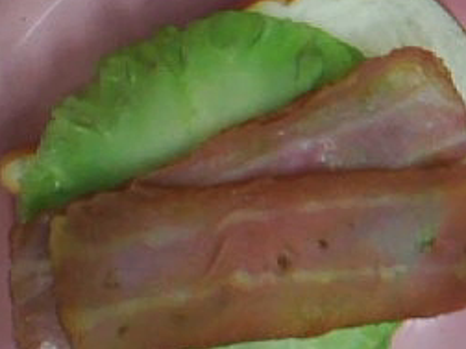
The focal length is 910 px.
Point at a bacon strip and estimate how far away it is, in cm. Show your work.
Pixel: (163, 268)
Edge pixels: (271, 177), (291, 336)
Size in pixels = √((291 − 271)² + (336 − 177)²) = 160 px
Actual size ≈ 4.3 cm
Depth = focal length × actual size ÷ size in pixels = 910 × 4.3 ÷ 160 = 24.5 cm
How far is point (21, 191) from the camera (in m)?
0.23
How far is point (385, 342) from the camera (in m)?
0.26
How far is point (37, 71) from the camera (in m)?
0.25
